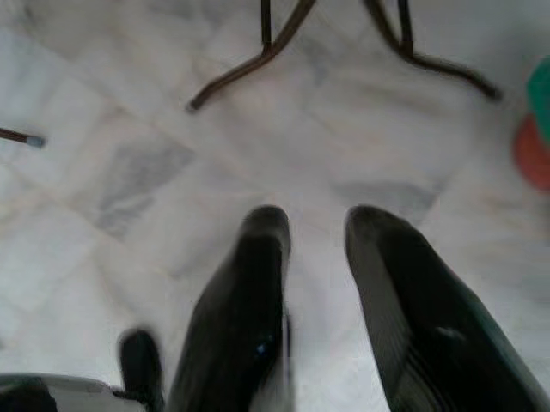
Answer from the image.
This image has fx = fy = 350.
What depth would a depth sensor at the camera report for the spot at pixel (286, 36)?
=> 56.2 cm
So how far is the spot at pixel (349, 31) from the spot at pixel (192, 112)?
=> 40.9 cm
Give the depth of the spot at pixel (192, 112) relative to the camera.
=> 78.3 cm
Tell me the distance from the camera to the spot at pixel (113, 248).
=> 71.3 cm
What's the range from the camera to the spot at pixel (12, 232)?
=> 77.1 cm
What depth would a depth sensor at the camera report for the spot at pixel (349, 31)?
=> 79.8 cm
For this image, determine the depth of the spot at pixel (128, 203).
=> 74.0 cm
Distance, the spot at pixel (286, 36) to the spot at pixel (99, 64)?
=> 52.8 cm
